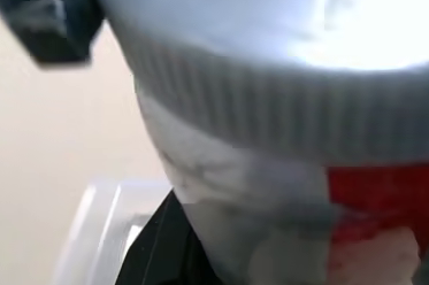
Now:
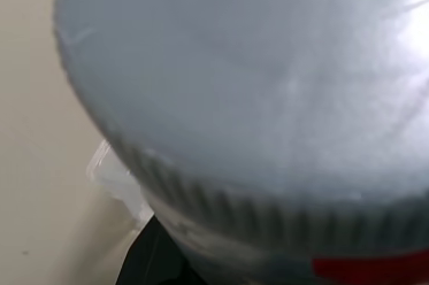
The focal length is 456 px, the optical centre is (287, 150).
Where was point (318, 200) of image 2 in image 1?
moved
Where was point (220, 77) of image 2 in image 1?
out of view
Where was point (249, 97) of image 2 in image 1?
out of view
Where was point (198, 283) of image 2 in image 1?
on the gripper
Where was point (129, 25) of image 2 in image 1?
out of view
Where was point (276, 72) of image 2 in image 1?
out of view
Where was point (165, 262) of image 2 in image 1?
on the gripper
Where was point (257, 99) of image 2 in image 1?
out of view
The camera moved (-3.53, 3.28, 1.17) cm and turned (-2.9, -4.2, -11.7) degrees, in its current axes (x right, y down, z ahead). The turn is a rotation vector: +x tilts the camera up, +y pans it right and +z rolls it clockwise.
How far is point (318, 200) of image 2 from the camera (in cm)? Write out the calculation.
Same point in image 1: it moved, so can't triangulate
Depth by eye ≈ 4.3 cm
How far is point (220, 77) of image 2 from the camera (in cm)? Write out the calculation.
Same point in image 1: out of view, so can't triangulate
Depth by eye ≈ 4.6 cm
